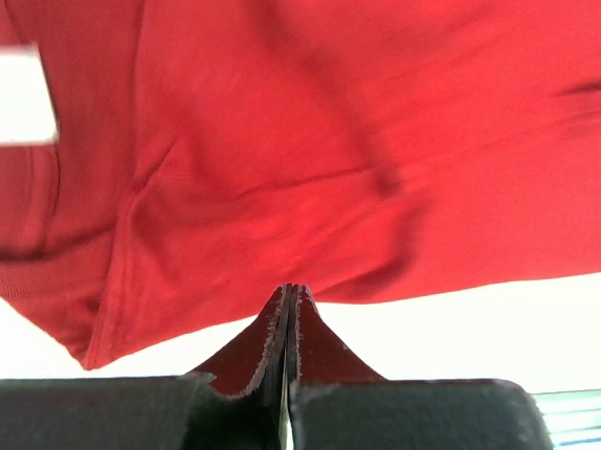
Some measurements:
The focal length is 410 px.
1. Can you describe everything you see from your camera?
A red fabric item, possibly a garment, is spread over a bright white surface, with folds, seams and a ribbed edge visible. My dark gripper jaws come in from the bottom of the view, and a small white patch shows at the left edge. A bit of something pale green and striped is visible in the bottom right corner.
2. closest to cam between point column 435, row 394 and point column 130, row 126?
point column 435, row 394
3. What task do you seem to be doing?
I seem to be handling a piece of red fabric, perhaps to fold or straighten it.
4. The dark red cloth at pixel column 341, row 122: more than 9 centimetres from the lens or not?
yep
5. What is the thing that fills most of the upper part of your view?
It is a piece of red fabric with folds and seams, possibly a garment.
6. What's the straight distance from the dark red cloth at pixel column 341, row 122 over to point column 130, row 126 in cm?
8.3
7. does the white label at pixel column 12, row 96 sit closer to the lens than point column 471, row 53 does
yep
